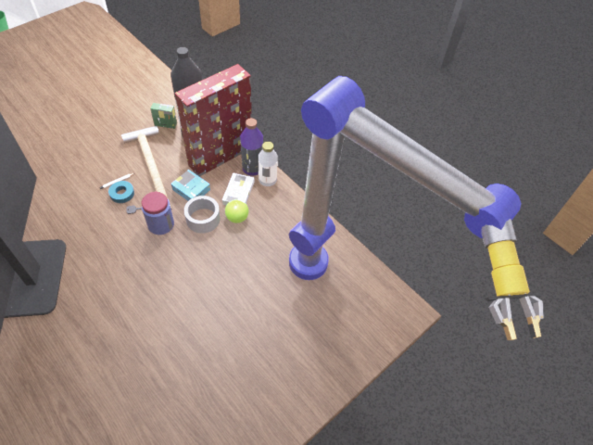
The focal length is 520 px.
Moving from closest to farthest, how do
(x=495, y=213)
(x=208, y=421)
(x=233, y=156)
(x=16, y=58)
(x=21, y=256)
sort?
(x=495, y=213), (x=208, y=421), (x=21, y=256), (x=233, y=156), (x=16, y=58)

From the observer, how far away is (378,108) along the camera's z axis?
2.797 metres

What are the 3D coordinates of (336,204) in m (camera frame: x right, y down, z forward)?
(0.187, -0.084, 2.408)

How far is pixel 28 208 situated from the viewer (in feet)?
4.449

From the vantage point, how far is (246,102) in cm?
146.6

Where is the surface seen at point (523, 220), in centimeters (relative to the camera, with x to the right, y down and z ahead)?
(105.7, -1.1, 240.5)

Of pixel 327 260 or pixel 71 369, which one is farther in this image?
pixel 327 260

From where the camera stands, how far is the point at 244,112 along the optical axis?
4.891 ft

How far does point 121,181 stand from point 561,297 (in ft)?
5.944

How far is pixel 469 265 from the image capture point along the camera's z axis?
7.374 feet

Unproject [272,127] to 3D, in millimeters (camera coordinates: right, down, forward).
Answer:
(-122, -491, 2678)

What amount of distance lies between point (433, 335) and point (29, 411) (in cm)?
145.2

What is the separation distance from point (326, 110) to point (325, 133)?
53 mm

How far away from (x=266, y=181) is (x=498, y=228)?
716mm

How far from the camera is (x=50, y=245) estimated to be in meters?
1.383

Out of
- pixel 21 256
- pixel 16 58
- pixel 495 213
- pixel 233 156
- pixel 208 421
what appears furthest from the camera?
pixel 16 58

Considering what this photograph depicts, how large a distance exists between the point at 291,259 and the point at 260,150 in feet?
1.127

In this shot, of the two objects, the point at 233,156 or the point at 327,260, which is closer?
the point at 327,260

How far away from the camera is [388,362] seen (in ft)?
4.101

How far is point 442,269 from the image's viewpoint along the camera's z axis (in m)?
2.230

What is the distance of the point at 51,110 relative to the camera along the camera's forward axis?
1.688m

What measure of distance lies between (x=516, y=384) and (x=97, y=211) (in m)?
1.608
